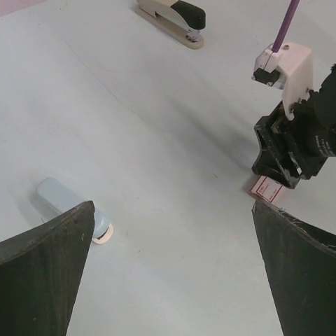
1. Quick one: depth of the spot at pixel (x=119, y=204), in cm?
36.3
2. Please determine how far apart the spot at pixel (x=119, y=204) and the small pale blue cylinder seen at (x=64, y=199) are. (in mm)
69
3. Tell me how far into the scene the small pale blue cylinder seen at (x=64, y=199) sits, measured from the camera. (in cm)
35.2
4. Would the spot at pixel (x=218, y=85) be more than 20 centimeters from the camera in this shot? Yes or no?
Yes.
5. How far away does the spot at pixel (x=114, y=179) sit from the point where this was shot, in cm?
37.7
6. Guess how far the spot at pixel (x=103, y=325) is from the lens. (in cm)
30.4
